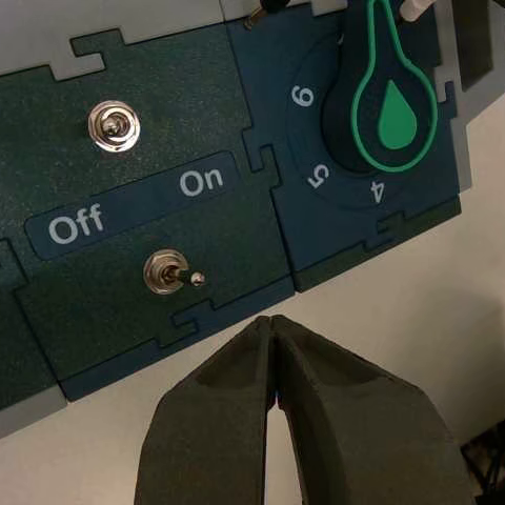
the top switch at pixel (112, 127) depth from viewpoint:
150 mm
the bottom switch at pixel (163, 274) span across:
17 mm
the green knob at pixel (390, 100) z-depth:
170 mm
